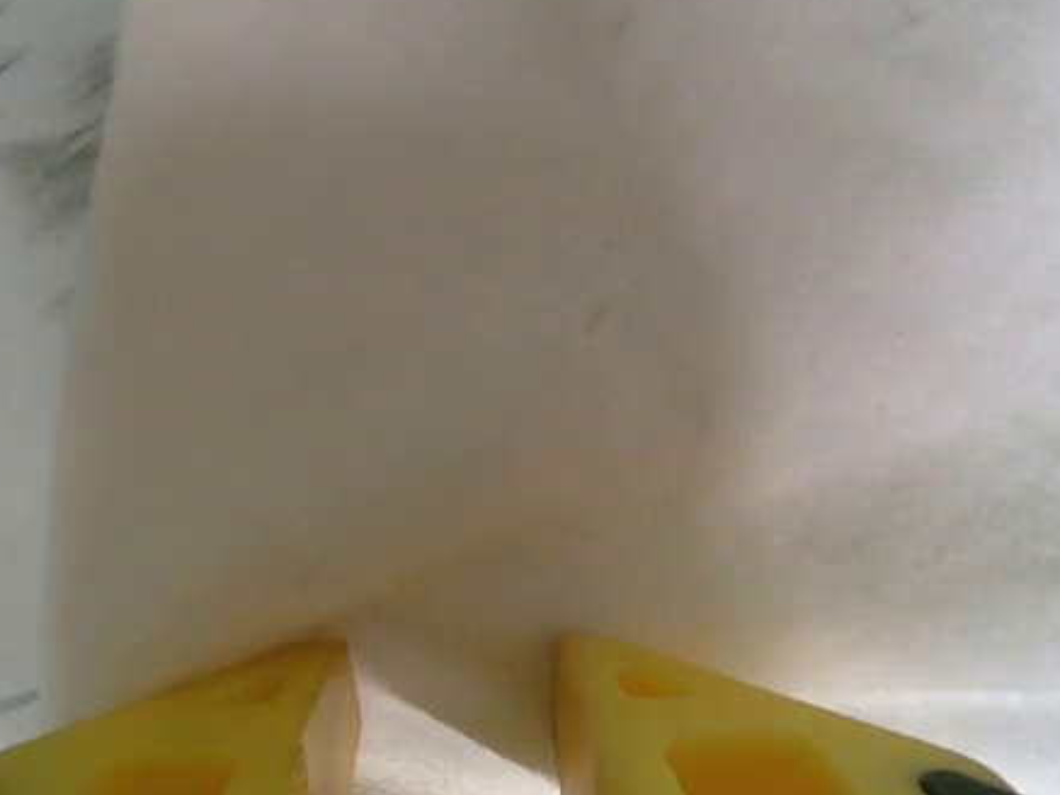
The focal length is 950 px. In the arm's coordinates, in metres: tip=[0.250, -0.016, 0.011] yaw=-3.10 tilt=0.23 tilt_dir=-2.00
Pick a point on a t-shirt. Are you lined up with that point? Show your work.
T-shirt: pixel (449, 359)
Spot straight below the gripper: (450, 678)
Offset right in the picture ≈ 0.000 m
Offset up in the picture ≈ 0.033 m
Picture right, in the arm's axes = (cos(yaw), sin(yaw)) = (cos(-3.10), sin(-3.10)) = (-0.999, -0.042)
Picture up, in the arm's axes = (-sin(yaw), cos(yaw)) = (0.042, -0.999)
Move = offset right * picture right + offset up * picture up = 0.000 * (-0.999, -0.042) + 0.033 * (0.042, -0.999) = (0.001, -0.033) m
New position = tip + move = (0.250, -0.016) + (0.001, -0.033) = (0.251, -0.049) m
Distance to move = sqrt(0.001^2 + (-0.033)^2) = 0.033 m
Lined up (within 0.02 m)? 0.033 >= 0.02, so no
